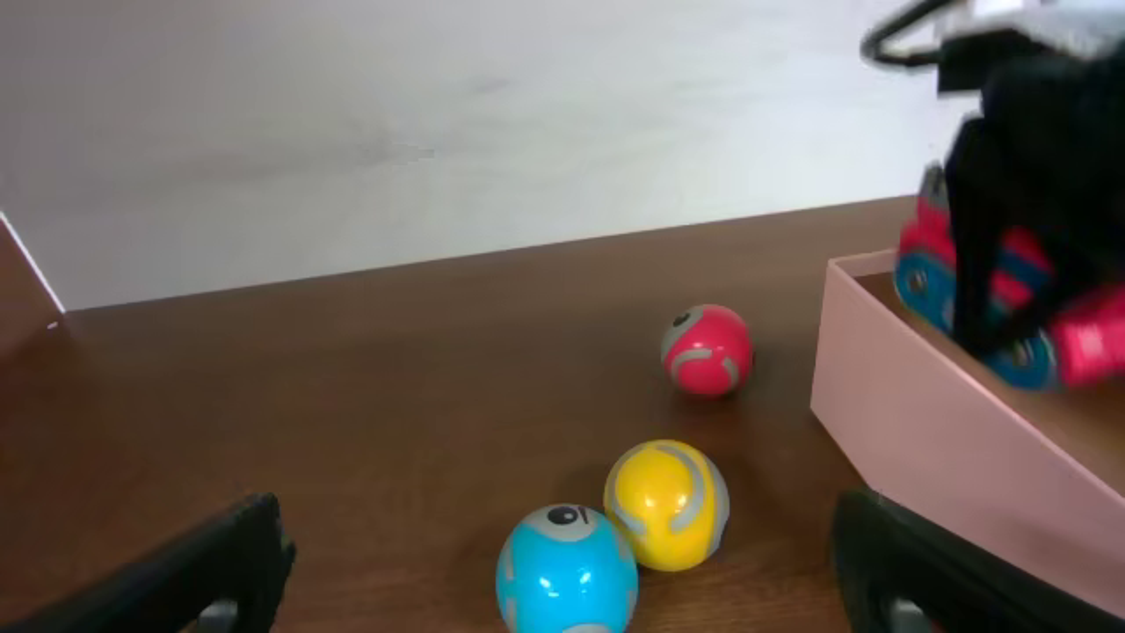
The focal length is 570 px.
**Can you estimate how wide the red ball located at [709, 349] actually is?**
About 5.5 centimetres

